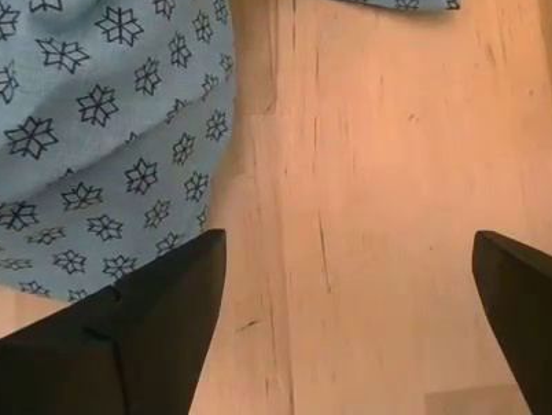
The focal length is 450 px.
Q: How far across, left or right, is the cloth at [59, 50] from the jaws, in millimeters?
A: left: 65 mm
